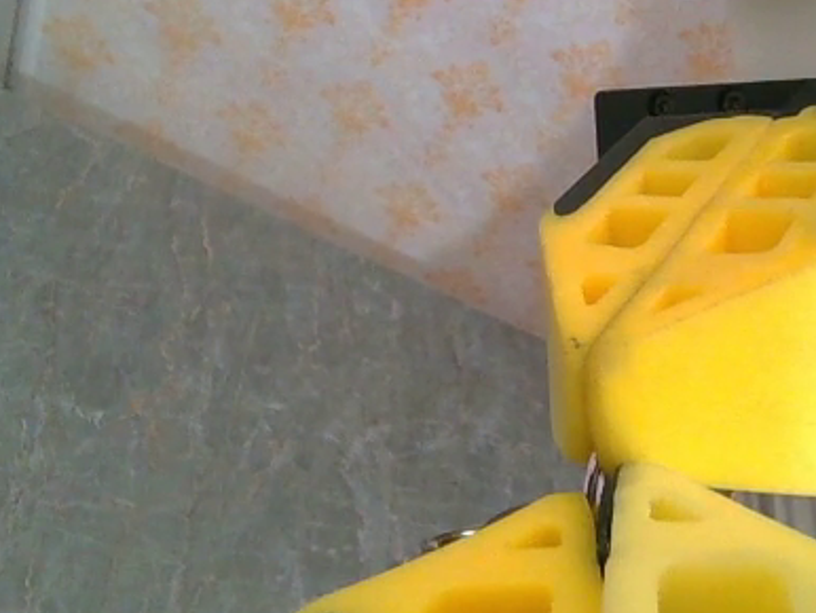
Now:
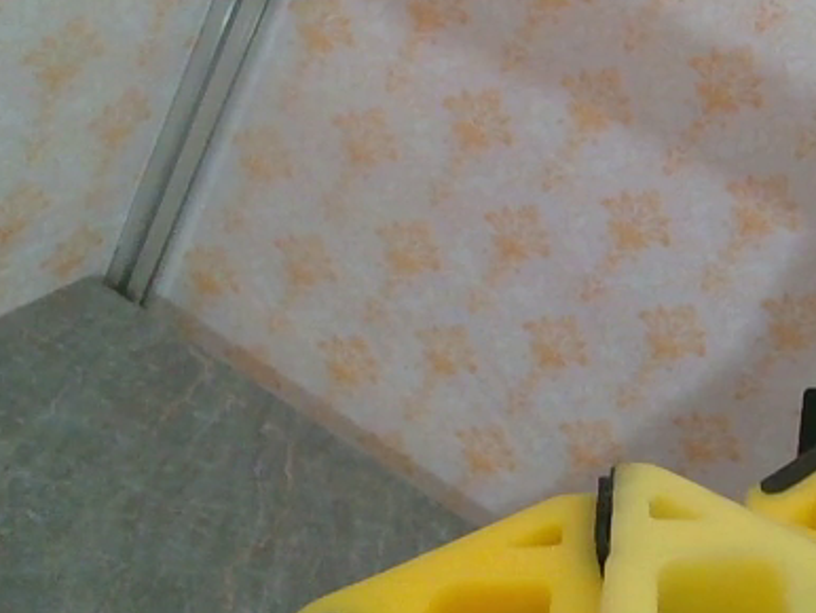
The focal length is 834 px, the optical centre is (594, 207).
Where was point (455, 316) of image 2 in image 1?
[358, 71]
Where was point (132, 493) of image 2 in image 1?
[42, 282]
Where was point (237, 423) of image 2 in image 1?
[143, 202]
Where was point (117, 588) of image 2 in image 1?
[49, 373]
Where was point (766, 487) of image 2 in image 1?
moved
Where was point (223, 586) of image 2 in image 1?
[160, 359]
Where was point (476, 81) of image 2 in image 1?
out of view
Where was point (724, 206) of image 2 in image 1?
out of view
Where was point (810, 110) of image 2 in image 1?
out of view
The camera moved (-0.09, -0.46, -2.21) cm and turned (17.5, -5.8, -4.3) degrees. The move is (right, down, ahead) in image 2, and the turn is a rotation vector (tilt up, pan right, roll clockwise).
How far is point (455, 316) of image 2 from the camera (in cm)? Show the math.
Same point in image 1: (358, 71)
Lens distortion: small
With the camera's turn undone = (358, 71) rotated by (-17.5, 5.8, 4.3) degrees = (449, 314)
Shift in x = 449 - 455 = -6 px, too small to triangulate
Depth ≈ 68.6 cm
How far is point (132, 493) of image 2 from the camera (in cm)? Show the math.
Same point in image 1: (42, 282)
Lens distortion: small
With the camera's turn undone = (42, 282) rotated by (-17.5, 5.8, 4.3) degrees = (111, 501)
Shift in x = 111 - 132 = -21 px
Pixels from centre = 111 - 594 = -483 px
Depth = (focal length · move right - pixels from centre · move ahead) / shift = (834 · (-0.09) - (-483) · (-2.21)) / (-21) = (-75.06 - 1067.43) / (-21) = -1142.49 / (-21) = 54.4 cm
